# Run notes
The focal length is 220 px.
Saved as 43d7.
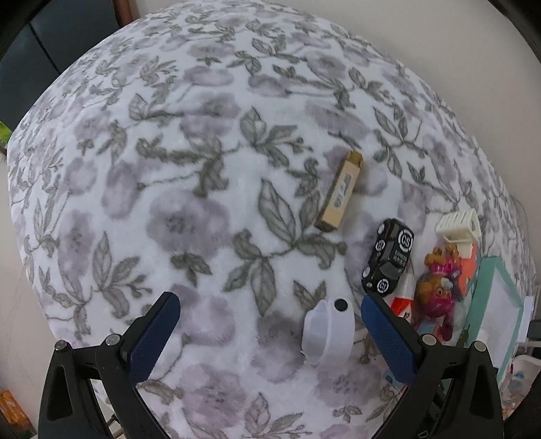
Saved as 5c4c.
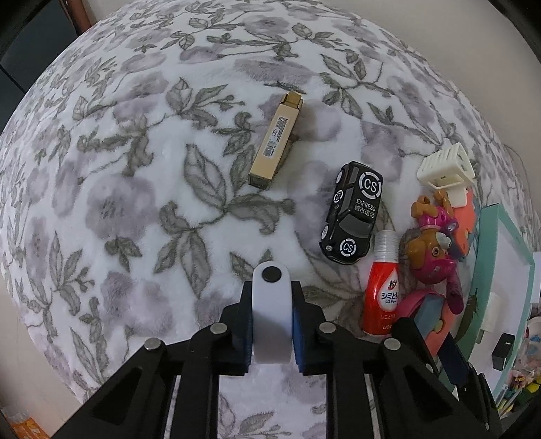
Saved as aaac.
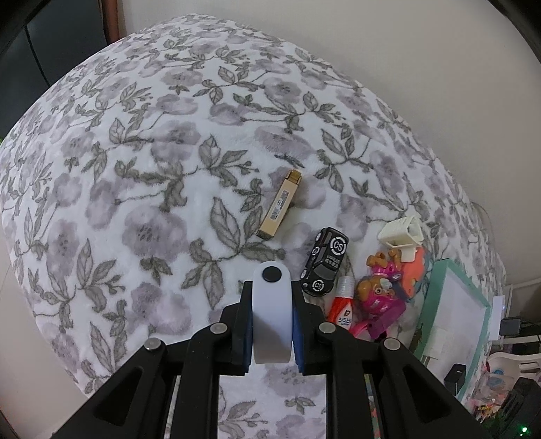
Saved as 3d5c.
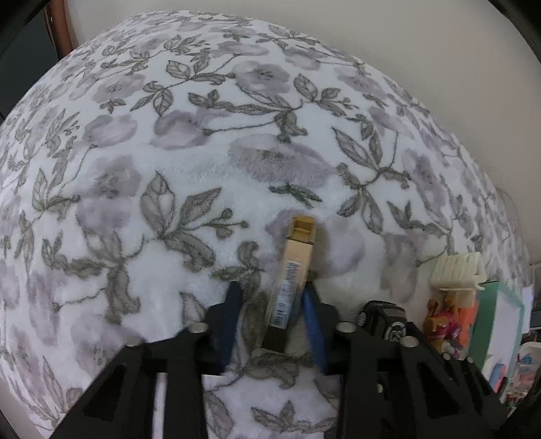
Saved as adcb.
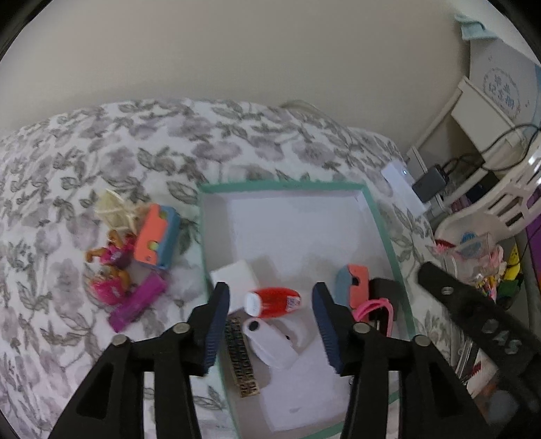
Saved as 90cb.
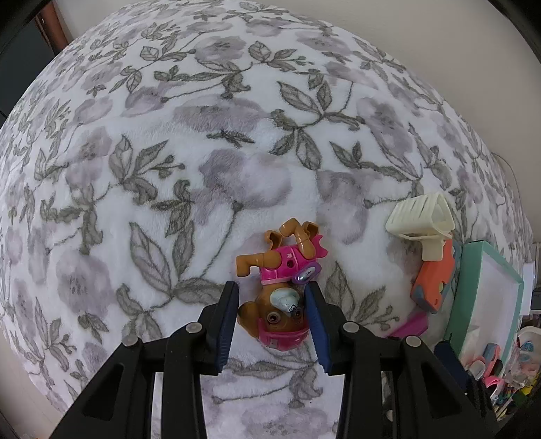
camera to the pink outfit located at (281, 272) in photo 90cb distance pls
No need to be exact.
5 inches
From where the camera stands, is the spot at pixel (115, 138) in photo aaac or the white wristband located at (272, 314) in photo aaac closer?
the white wristband located at (272, 314) in photo aaac
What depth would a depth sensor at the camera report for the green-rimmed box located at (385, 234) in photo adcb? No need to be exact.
10 inches
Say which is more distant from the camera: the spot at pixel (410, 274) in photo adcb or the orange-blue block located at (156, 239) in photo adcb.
the spot at pixel (410, 274) in photo adcb
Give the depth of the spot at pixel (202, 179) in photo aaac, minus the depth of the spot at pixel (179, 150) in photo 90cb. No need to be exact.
3 inches
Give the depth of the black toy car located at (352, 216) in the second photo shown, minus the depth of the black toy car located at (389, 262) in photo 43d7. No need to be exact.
-1 inch
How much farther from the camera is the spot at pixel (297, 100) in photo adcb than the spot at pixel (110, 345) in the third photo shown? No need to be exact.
11 inches
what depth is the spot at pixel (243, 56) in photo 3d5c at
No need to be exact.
8 inches
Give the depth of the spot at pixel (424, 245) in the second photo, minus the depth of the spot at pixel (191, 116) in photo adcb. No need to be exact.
-8 inches
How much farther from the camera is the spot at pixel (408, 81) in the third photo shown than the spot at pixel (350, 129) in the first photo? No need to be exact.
4 inches
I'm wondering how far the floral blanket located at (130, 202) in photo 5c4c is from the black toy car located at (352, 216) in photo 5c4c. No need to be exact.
6 inches
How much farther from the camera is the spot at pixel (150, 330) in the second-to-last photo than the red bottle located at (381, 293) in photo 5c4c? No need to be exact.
2 inches
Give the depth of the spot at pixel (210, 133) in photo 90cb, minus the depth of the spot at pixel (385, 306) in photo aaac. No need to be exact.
-1 inch
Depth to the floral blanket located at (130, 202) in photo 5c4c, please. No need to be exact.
6 inches
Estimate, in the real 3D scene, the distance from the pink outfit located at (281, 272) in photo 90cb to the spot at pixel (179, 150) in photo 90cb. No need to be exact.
5 inches
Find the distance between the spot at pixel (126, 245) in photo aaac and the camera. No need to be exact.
7 inches
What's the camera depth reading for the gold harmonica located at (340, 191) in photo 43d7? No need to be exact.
7 inches
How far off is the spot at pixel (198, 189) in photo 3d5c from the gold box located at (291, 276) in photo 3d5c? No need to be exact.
3 inches
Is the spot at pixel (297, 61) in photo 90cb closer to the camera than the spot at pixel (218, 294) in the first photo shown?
no
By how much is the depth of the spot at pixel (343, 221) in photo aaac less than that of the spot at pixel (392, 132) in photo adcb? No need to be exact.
9 inches
